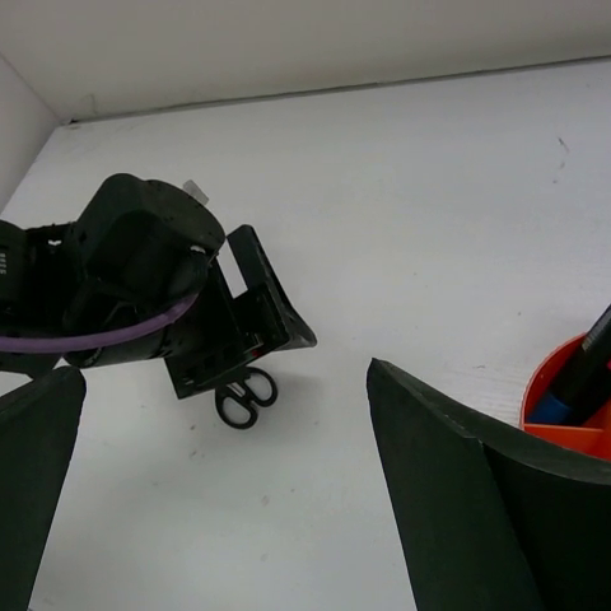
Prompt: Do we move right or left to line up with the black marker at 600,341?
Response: right

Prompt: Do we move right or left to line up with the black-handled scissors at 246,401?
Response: right

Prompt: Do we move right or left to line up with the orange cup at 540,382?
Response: right

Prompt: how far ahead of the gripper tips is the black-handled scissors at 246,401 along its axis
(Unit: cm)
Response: 17.0

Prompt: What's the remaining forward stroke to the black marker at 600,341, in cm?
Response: 9.8

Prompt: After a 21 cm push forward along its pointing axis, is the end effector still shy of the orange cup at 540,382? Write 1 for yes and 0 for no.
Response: 0

